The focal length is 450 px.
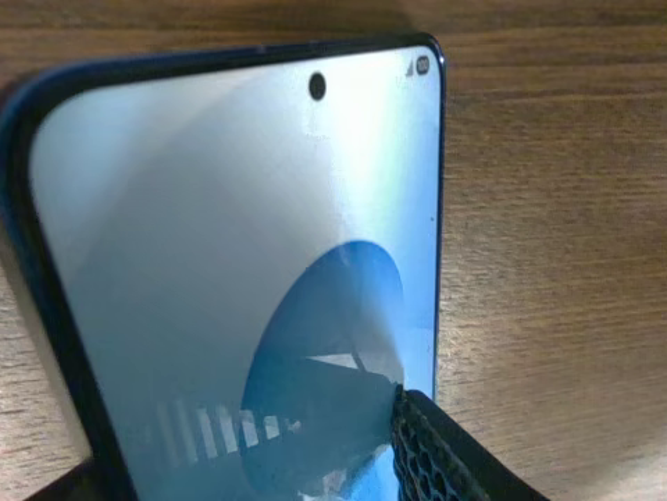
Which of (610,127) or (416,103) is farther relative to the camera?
(610,127)

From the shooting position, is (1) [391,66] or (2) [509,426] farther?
(2) [509,426]

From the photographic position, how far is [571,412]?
0.141m

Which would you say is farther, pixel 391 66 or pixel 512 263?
pixel 512 263

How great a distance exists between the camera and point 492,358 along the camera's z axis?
0.124 m

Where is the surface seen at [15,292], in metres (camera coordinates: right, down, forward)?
(-0.060, 0.008, 0.082)

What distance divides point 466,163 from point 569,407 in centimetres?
8.8

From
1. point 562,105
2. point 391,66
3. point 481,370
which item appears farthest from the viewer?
point 481,370

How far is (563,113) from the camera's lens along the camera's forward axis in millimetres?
102

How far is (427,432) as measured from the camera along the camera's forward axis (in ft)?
0.269

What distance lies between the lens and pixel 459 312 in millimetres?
115

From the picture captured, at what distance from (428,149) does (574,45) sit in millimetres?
40

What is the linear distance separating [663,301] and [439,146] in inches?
3.53

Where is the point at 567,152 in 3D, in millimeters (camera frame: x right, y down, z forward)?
(53, -22, 106)

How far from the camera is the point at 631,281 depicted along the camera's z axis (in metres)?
0.126

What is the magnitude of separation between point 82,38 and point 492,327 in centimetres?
11.1

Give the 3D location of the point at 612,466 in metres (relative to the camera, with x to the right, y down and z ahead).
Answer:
(0.094, 0.073, 0.157)

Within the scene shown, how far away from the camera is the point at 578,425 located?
0.144 metres

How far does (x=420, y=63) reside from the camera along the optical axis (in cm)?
8.2

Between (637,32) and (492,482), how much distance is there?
9.5 cm

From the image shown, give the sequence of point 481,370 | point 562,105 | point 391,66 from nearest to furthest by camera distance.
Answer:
point 391,66 < point 562,105 < point 481,370

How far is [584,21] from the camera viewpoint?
9.5 centimetres
